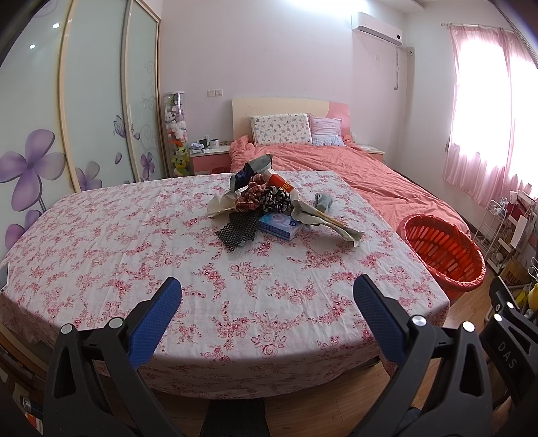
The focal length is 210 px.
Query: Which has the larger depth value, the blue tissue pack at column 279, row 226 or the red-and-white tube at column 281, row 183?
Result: The red-and-white tube is farther.
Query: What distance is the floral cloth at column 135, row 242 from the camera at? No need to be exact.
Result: I'd estimate 36 centimetres.
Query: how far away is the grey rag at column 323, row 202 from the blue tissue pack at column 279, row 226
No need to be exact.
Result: I'd say 12 centimetres.
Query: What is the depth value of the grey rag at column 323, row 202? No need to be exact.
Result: Close to 43 centimetres.
